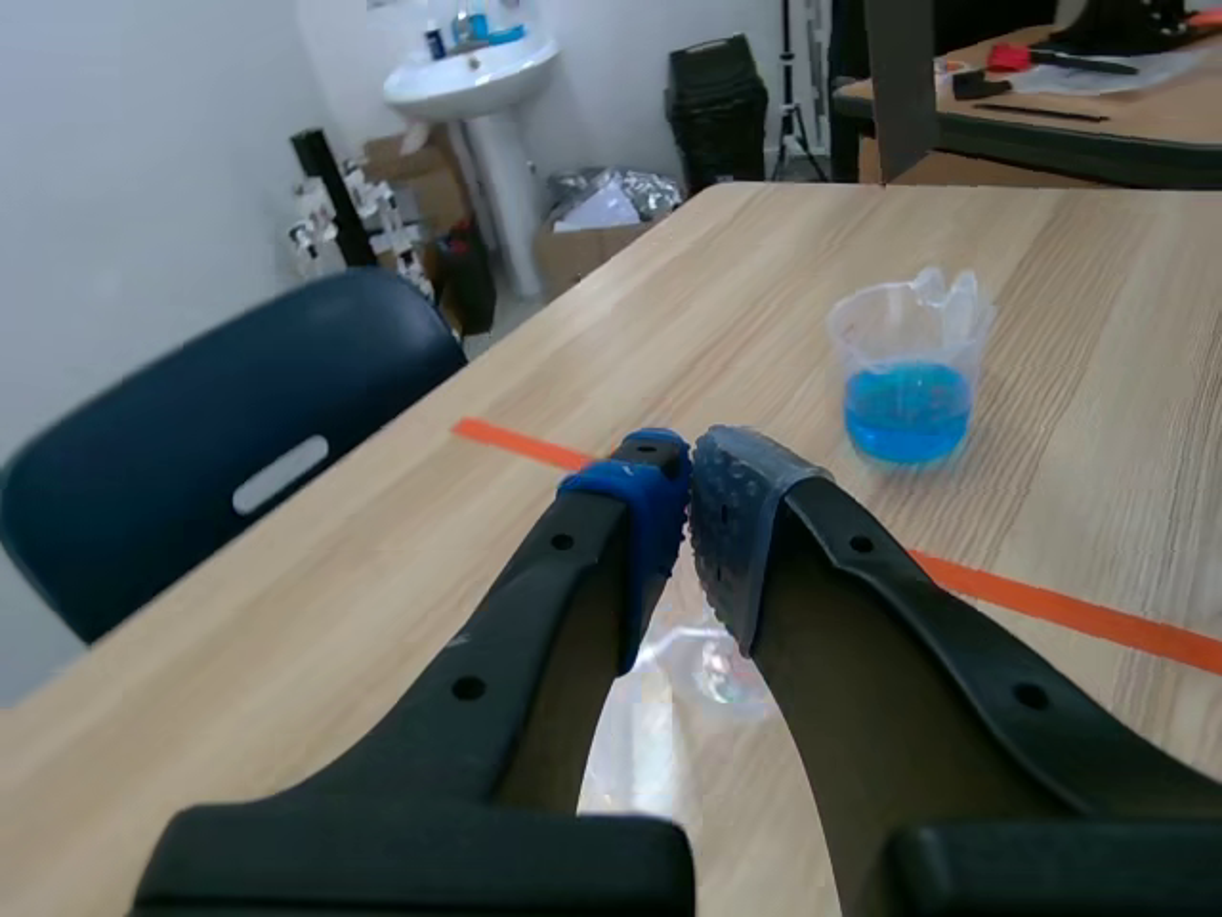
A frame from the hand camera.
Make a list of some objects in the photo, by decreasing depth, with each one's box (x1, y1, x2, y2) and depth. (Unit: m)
1. black tripod: [771, 0, 829, 181]; 2.730 m
2. cardboard box: [535, 220, 659, 302]; 2.478 m
3. cardboard box: [365, 126, 474, 237]; 2.460 m
4. clear plastic bag: [548, 168, 684, 222]; 2.453 m
5. black trash can: [664, 34, 769, 195]; 2.423 m
6. white pedestal sink: [384, 34, 559, 300]; 2.179 m
7. clear plastic bag: [1008, 52, 1207, 96]; 0.911 m
8. dark blue chair: [0, 269, 466, 642]; 0.620 m
9. clear plastic cup: [829, 267, 995, 464]; 0.441 m
10. clear plastic bag: [580, 606, 779, 825]; 0.380 m

